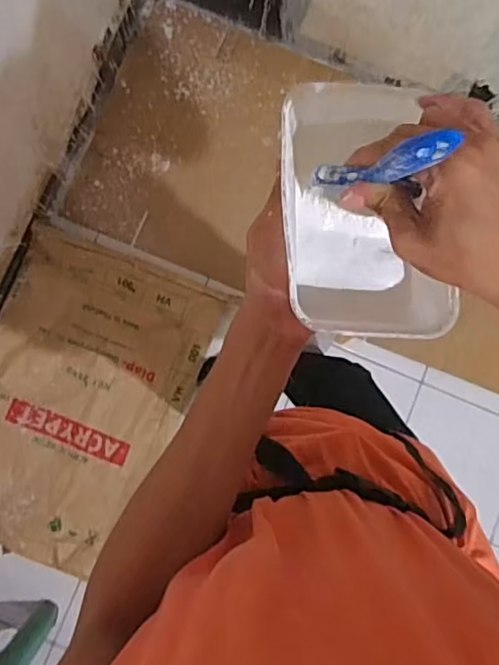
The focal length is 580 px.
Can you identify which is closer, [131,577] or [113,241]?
[131,577]

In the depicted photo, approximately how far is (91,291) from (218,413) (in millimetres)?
1037

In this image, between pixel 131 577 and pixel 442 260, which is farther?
pixel 131 577

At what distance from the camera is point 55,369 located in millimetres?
1397

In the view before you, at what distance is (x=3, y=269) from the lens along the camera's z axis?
50.24 inches

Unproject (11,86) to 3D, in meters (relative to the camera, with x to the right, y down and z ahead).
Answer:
(-0.405, -0.419, 0.926)

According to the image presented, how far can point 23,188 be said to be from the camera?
118.8 centimetres

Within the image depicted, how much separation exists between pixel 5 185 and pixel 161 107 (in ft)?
1.604

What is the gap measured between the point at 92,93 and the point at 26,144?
0.310 metres

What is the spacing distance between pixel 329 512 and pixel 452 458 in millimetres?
1160

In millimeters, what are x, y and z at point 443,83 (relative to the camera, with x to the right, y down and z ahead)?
(466, -601, 1348)

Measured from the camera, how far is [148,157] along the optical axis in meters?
1.402

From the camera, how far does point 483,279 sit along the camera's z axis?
13.07 inches

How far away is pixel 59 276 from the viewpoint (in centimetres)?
136.8

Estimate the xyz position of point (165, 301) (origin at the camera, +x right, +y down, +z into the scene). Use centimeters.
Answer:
(-20.5, -7.9, 139.6)

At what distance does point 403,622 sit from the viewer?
1.037 feet

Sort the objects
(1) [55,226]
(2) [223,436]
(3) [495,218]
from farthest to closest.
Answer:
1. (1) [55,226]
2. (2) [223,436]
3. (3) [495,218]

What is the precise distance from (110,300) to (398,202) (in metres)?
1.130

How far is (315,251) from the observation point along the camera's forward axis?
0.428 metres

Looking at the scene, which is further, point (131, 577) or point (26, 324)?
point (26, 324)

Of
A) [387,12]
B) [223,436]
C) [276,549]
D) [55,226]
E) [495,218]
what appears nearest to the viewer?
[495,218]

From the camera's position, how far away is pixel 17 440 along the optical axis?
1394mm

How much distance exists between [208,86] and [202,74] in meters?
0.036
